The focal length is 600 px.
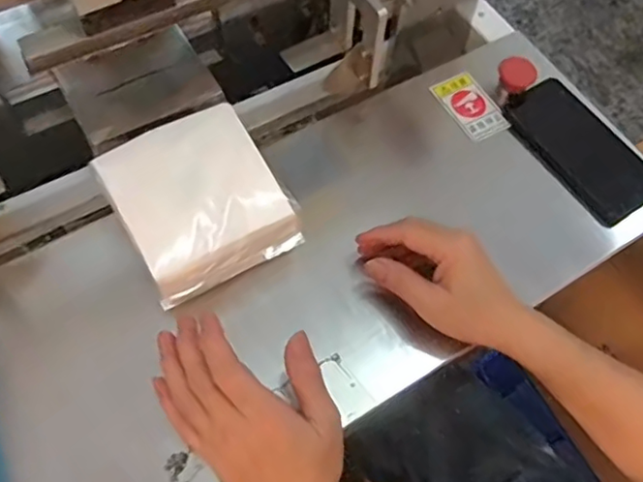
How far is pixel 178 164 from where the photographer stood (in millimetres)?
465

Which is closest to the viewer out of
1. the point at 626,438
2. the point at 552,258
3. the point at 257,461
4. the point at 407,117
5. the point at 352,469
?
the point at 257,461

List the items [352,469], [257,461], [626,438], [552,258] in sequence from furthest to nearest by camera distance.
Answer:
[552,258] > [352,469] > [626,438] > [257,461]

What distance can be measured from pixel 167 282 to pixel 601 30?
1686mm

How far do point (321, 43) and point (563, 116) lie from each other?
0.831ft

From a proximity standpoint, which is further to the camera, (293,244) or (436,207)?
(436,207)

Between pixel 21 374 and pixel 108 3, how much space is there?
34.9 centimetres

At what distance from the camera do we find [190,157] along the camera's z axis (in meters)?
0.468

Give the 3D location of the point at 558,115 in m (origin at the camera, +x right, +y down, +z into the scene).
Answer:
(0.240, -0.127, 0.590)

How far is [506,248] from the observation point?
3.117ft

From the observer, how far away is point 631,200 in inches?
21.43

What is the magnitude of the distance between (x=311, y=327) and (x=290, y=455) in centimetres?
11.9

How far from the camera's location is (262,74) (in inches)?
26.74

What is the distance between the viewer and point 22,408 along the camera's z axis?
1.789 feet

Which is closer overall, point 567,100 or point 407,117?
point 567,100

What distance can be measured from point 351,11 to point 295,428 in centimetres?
35.3

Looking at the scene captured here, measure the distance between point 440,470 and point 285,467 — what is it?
0.294m

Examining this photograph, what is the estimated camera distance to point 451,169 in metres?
0.949

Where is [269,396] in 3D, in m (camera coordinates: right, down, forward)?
(-0.033, 0.101, 0.396)

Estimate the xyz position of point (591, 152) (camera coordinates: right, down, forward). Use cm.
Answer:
(26.5, -8.7, 57.1)

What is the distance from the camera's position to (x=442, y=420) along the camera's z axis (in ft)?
2.112

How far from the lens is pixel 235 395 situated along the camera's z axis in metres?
0.390

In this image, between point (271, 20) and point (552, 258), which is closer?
point (271, 20)
